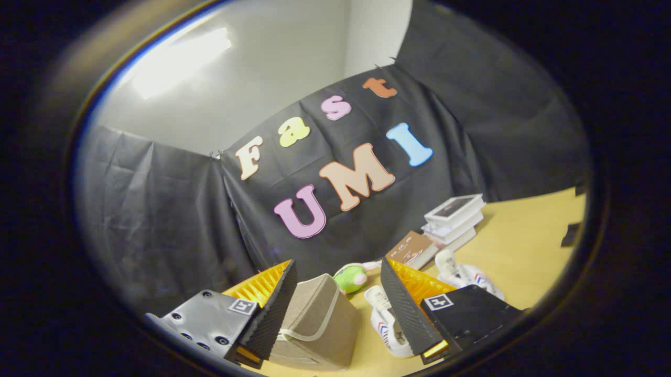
Query: Find the brown book. Give the pixel, then the depth in metres.
Result: (x=413, y=250), 0.555 metres
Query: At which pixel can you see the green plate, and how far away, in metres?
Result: not in this picture
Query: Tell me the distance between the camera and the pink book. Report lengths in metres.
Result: not in view
Query: Distance of the spot at pixel (x=198, y=220) relative to the spot at pixel (x=285, y=181)? Report lengths in metres.
Result: 0.680 metres
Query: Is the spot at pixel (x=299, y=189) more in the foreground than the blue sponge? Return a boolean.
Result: not visible
